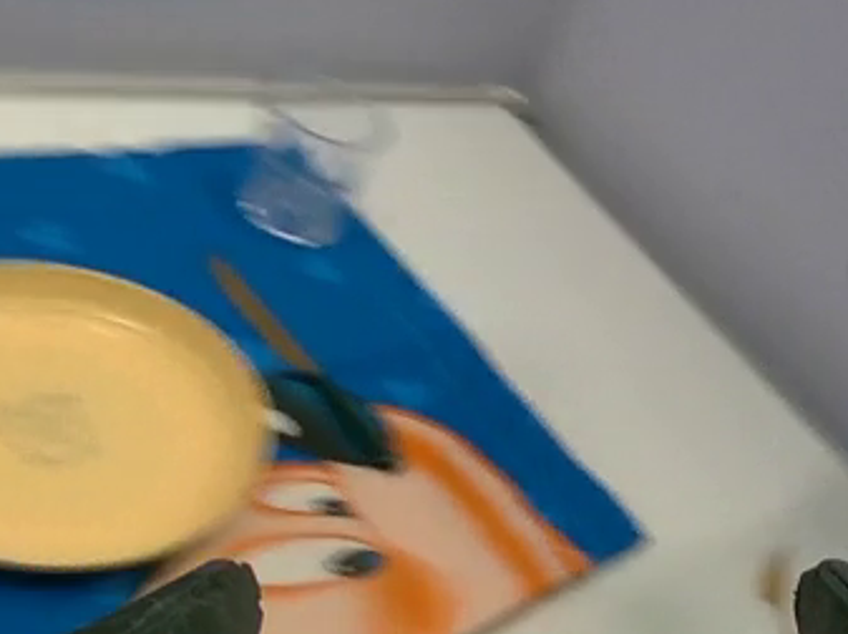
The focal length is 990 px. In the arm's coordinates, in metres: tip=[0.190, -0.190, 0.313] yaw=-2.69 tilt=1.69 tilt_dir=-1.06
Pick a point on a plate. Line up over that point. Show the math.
Plate: at (23, 413)
Going straight down, the gripper lands: below the picture
Gap right in the picture ≈ -0.141 m
Gap up in the picture ≈ 0.268 m
Picture right, in the arm's axes = (cos(yaw), sin(yaw)) = (cos(-2.69), sin(-2.69)) = (-0.900, -0.436)
Picture up, in the arm's axes = (-sin(yaw), cos(yaw)) = (0.436, -0.900)
Move = gap right · picture right + gap up · picture up = -0.141 · (-0.900, -0.436) + 0.268 · (0.436, -0.900) = (0.244, -0.180) m
Goal = tip + move = (0.190, -0.190) + (0.244, -0.180) = (0.434, -0.370) m
Distance to move = √(0.244² + (-0.180)²) = 0.303 m
Lined up to begin with (within 0.02 m)? 0.303 ≥ 0.02, so no
